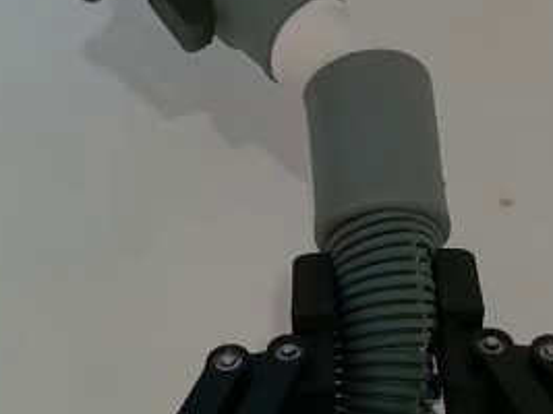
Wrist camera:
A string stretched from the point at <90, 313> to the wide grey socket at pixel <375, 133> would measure 15cm.
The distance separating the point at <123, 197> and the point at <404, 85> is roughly 15cm.
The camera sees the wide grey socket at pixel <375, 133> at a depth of 17cm.
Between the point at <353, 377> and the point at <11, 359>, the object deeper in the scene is the point at <11, 359>.
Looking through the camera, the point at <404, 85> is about 17cm away.
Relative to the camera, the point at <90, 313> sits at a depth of 28cm.
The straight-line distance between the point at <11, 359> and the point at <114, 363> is 3cm.
